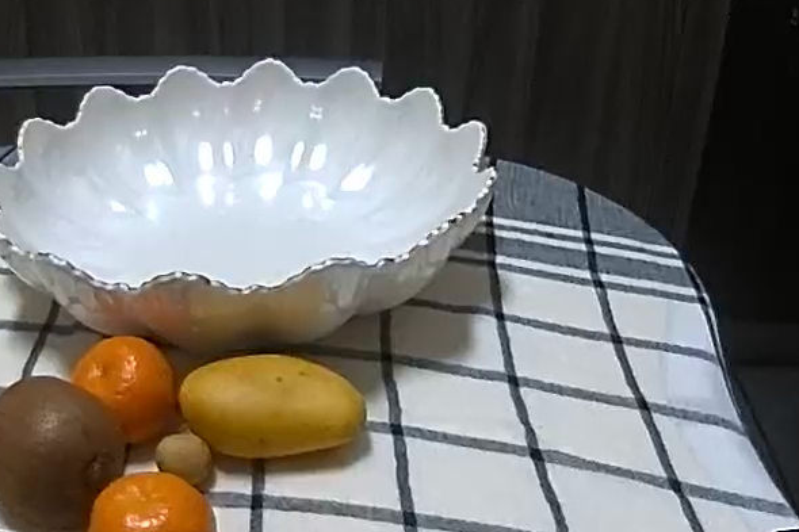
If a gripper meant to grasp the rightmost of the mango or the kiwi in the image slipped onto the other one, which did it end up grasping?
The kiwi.
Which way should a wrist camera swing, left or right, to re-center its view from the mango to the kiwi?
Left.
